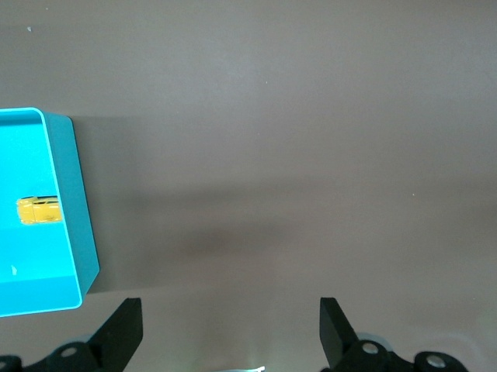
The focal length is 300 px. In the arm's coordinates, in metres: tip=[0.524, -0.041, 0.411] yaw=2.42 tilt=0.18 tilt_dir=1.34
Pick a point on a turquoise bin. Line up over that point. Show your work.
Turquoise bin: at (74, 201)
Spot straight below the gripper: (225, 168)
Gap right in the image ~ -0.252 m
Gap up in the image ~ -0.034 m
Image right, in the arm's axes = (cos(yaw), sin(yaw)) = (cos(2.42), sin(2.42)) = (-0.751, 0.661)
Image up, in the arm's axes = (-sin(yaw), cos(yaw)) = (-0.661, -0.751)
Move = gap right * image right + gap up * image up = -0.252 * (-0.751, 0.661) + (-0.034) * (-0.661, -0.751) = (0.212, -0.141) m
Target = tip + move = (0.524, -0.041) + (0.212, -0.141) = (0.736, -0.182) m
Length of the move = sqrt(0.212**2 + (-0.141)**2) = 0.255 m
Already lined up (within 0.02 m)? 0.255 >= 0.02, so no
